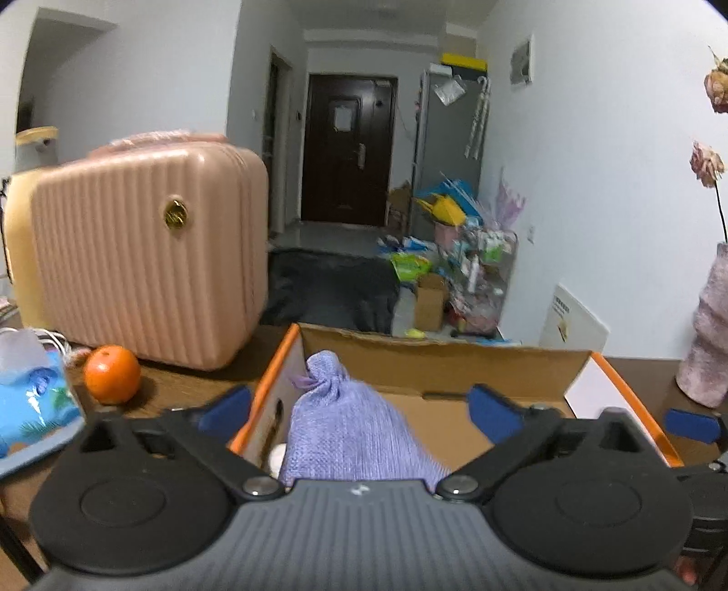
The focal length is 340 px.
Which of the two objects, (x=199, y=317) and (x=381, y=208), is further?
(x=381, y=208)

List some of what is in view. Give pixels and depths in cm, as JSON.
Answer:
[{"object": "box", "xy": [446, 368], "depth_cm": 33.4}]

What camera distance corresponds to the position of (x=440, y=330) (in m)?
2.067

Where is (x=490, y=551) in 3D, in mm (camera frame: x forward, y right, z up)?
(40, 20, -39)

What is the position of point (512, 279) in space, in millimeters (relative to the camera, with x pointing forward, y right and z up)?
(1823, 866, 139)

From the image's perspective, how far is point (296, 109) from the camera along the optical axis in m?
3.717

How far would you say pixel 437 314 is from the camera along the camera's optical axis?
2011 mm

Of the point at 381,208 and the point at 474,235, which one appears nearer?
the point at 474,235

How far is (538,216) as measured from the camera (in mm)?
1512

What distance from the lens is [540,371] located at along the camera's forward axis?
0.328 m

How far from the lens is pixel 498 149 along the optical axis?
2.133 metres

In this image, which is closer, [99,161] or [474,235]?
[99,161]

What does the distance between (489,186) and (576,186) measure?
4.197 ft

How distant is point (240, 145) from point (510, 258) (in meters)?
2.235

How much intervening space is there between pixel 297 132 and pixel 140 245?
14.224ft

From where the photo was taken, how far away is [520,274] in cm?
170.2

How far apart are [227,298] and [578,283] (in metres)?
1.270

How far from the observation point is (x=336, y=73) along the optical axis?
3758 millimetres
